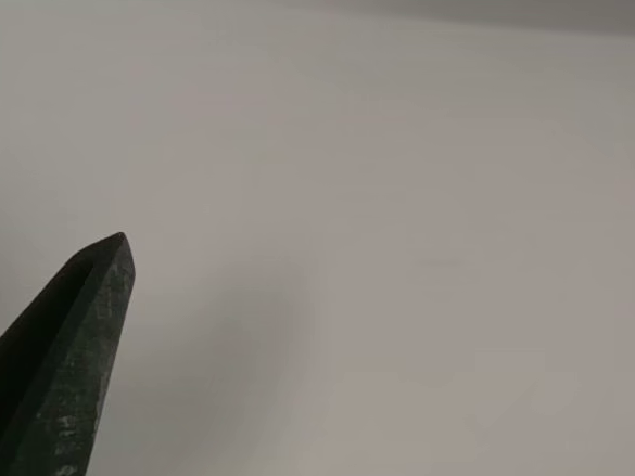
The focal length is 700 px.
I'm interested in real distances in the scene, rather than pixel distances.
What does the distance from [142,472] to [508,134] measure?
21.4 cm

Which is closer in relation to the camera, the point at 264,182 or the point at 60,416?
the point at 60,416

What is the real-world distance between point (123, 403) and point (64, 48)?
0.578ft

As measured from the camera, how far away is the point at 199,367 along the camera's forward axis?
0.276 m

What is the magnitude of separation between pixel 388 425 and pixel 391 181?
10.7cm

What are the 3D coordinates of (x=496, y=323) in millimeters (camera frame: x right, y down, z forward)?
(74, 35, 284)

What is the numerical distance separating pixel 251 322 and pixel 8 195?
12.2cm

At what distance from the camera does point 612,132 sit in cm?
32.3

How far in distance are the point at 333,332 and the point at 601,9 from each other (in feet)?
0.711

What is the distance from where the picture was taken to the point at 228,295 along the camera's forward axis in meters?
0.289

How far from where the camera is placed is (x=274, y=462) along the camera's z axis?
0.261 meters

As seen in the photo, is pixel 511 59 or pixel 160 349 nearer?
pixel 160 349

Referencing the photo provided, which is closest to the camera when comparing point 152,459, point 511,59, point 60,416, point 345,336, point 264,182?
point 60,416

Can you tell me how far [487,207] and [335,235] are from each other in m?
0.068

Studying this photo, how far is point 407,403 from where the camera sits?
0.270 metres

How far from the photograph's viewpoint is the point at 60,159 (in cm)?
31.6

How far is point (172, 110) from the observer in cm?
32.7

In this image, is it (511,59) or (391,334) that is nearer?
(391,334)

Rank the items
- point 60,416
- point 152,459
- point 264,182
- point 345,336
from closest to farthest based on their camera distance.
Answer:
1. point 60,416
2. point 152,459
3. point 345,336
4. point 264,182

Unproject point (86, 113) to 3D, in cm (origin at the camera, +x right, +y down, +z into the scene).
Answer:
(-10.5, -5.7, 32.6)

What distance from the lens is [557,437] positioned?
0.264m

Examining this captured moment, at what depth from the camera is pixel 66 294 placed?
0.103m

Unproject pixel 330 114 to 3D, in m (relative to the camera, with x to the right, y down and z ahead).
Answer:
(0.006, -0.056, 0.326)
